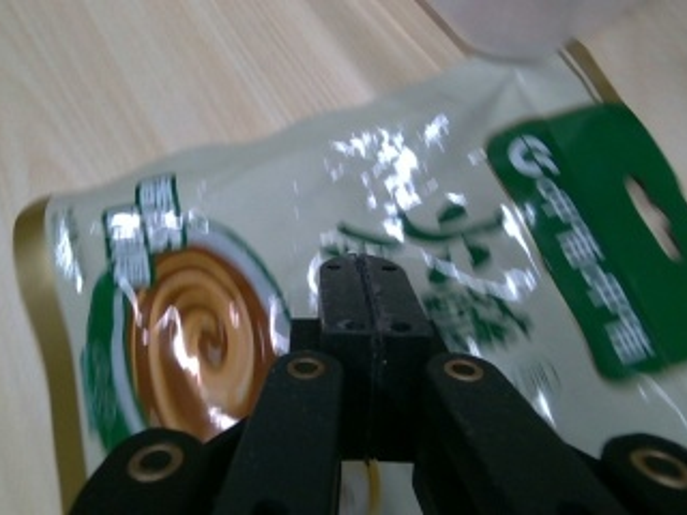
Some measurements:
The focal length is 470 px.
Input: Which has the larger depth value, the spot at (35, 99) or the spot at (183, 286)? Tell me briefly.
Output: The spot at (35, 99) lies farther out.
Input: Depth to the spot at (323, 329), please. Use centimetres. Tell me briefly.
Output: Somewhere near 7.5 cm.
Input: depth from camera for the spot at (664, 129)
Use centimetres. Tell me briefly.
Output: I'd say 14.2 cm.
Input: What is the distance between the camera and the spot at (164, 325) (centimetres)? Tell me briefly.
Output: 12.4 cm, roughly.
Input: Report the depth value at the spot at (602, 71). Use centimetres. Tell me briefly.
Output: Roughly 14.9 cm from the viewpoint.
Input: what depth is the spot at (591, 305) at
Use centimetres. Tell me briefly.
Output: Roughly 12.6 cm.
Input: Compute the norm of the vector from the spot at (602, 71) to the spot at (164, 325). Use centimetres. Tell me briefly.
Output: ~15.1 cm
